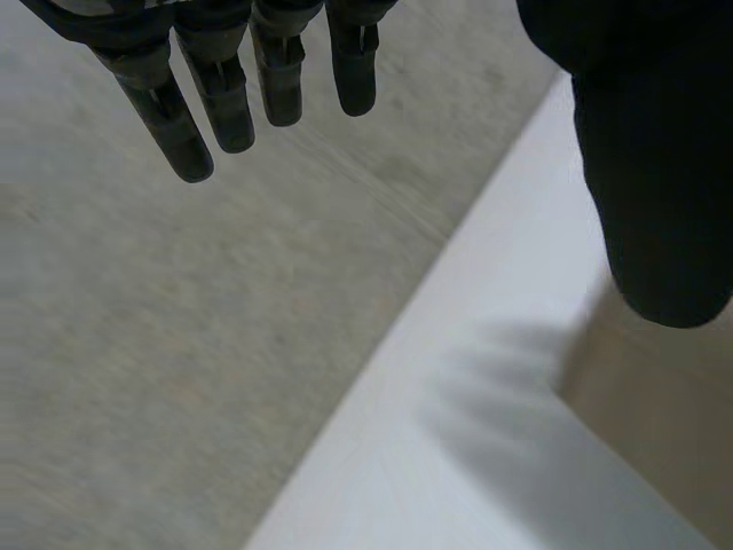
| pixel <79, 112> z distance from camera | 46.5 centimeters |
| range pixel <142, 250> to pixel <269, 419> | 23.0 centimeters |
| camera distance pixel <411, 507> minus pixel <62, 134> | -20.0 centimeters |
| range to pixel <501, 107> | 57.5 centimeters |
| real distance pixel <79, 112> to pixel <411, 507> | 49.3 centimeters |
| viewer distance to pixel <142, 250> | 47.6 centimeters |
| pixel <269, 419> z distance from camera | 50.1 centimeters |
